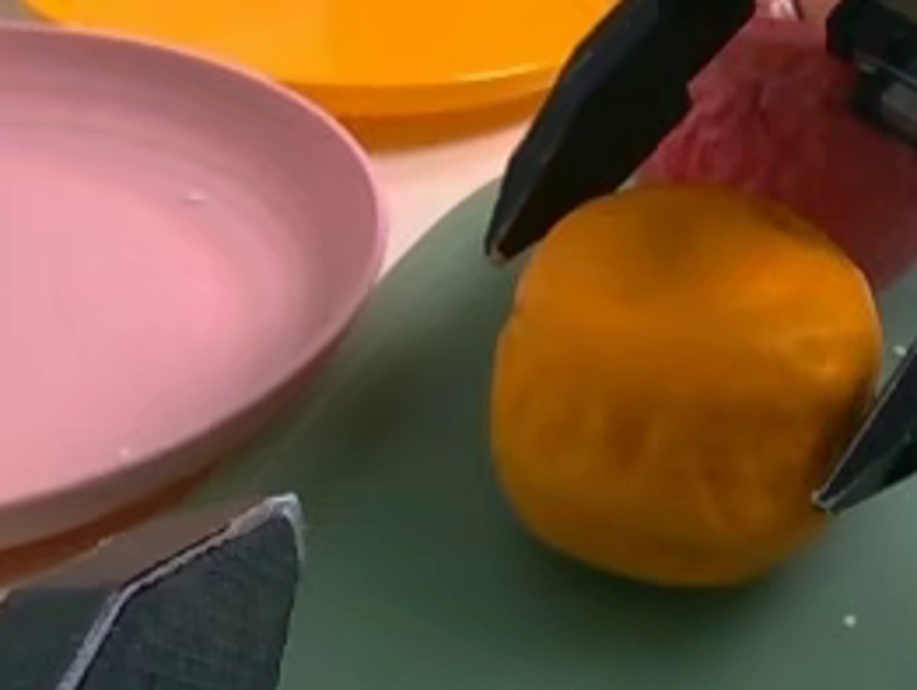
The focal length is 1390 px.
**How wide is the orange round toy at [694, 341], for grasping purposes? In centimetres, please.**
roughly 5.7 cm

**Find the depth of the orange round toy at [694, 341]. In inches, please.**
roughly 8.3 in

